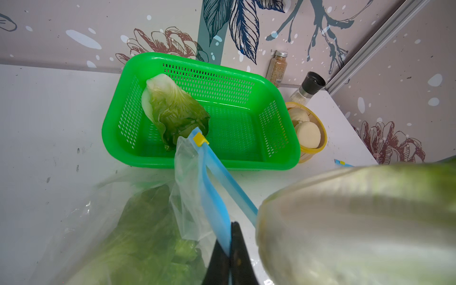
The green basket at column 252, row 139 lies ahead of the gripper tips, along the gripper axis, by 35 centimetres.
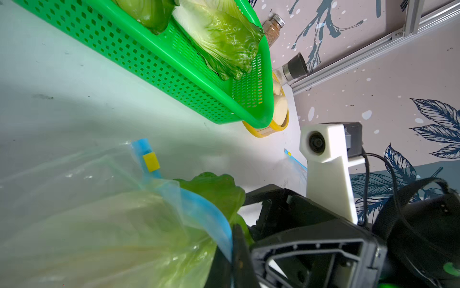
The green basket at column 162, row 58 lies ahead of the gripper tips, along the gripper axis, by 11 centimetres.
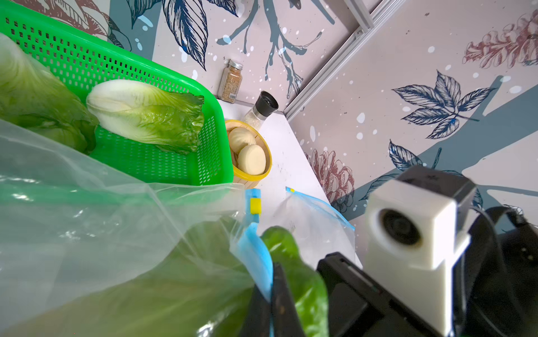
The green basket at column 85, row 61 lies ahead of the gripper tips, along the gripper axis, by 29 centimetres.
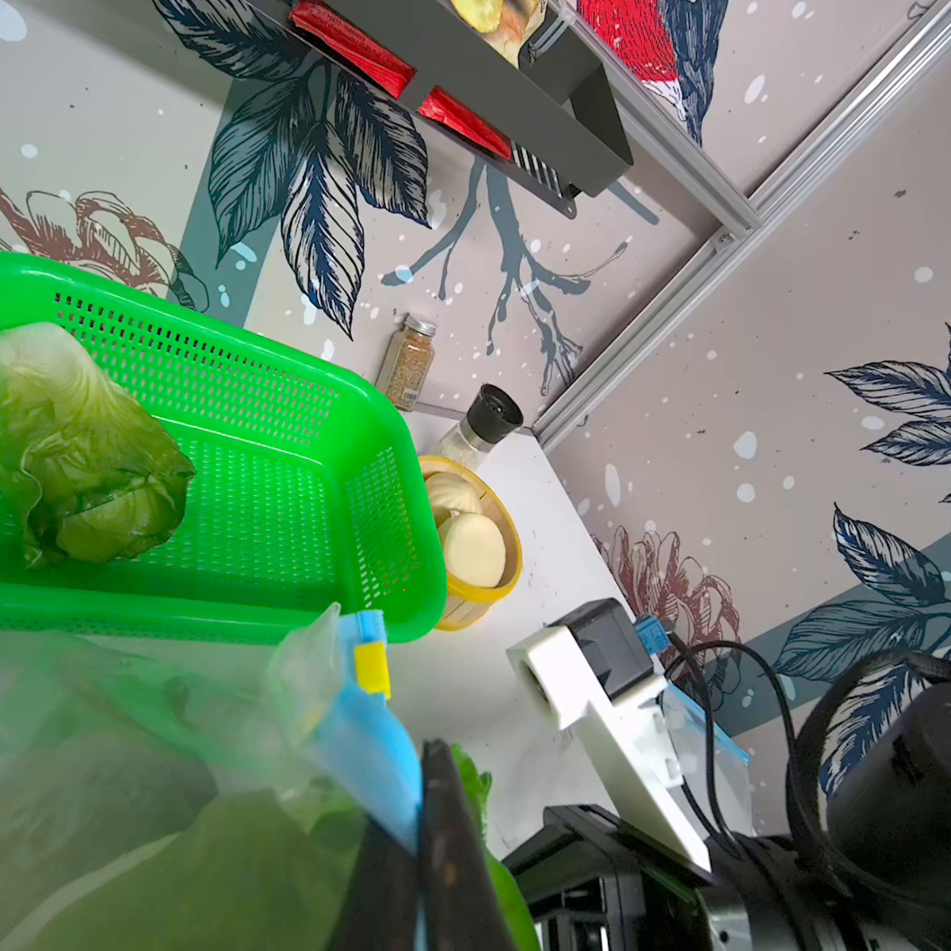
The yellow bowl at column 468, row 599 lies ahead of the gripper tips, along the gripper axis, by 33 centimetres.
